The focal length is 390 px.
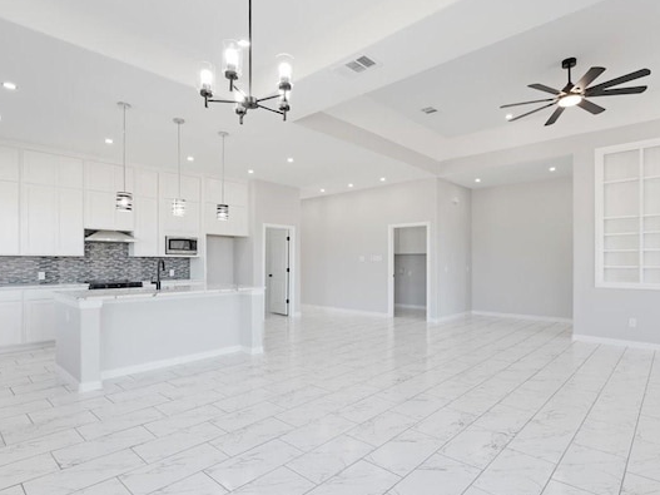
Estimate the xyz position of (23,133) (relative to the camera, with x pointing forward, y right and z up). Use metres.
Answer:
(5.30, -4.07, 1.51)

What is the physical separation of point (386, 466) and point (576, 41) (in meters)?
4.34

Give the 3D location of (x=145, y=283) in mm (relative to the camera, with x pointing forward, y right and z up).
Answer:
(6947, -3246, -643)

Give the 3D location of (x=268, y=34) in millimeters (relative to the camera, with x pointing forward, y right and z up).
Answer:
(3521, -550, 1924)

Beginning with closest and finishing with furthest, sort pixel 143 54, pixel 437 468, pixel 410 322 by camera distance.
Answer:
pixel 437 468 → pixel 143 54 → pixel 410 322

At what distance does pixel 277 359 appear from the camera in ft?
16.2

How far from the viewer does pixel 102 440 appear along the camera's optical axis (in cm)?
278

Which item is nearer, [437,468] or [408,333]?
[437,468]

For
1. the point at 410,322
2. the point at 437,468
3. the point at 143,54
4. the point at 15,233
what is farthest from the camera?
the point at 410,322

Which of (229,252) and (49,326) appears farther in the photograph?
(229,252)

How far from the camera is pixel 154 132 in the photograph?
17.0 ft

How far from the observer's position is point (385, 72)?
11.7 feet

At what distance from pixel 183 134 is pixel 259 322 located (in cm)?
274

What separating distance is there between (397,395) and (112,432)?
2.35m

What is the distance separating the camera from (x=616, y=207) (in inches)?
223

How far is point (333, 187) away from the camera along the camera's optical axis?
8.82 m

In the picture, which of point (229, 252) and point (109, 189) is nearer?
point (109, 189)

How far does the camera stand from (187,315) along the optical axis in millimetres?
4820

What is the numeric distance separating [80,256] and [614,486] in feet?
22.9

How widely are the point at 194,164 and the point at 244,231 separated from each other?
171cm

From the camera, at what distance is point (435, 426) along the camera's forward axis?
2904 millimetres

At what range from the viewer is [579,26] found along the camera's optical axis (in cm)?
360

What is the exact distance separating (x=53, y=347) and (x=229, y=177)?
4.03 m
